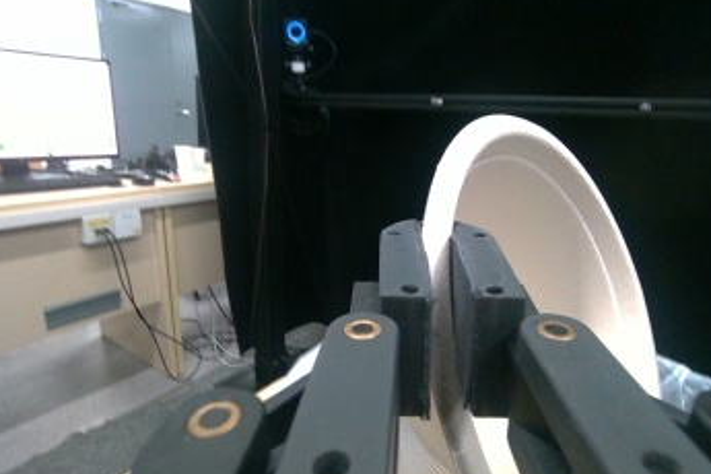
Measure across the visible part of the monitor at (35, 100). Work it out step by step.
True span ≈ 34.0 cm
Opposite edges: (35, 54), (35, 159)
Span in the image = 159 - 54 = 105 px
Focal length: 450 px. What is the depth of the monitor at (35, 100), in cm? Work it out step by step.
Distance from the camera = focal length × true span / span in the image = 450 × 34.0 / 105 = 145.7 cm
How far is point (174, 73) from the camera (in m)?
4.407
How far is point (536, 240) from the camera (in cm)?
20.6
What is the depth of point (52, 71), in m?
1.484
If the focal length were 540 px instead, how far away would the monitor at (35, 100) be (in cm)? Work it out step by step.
Distance from the camera = focal length × true span / span in the image = 540 × 34.0 / 105 = 174.9 cm
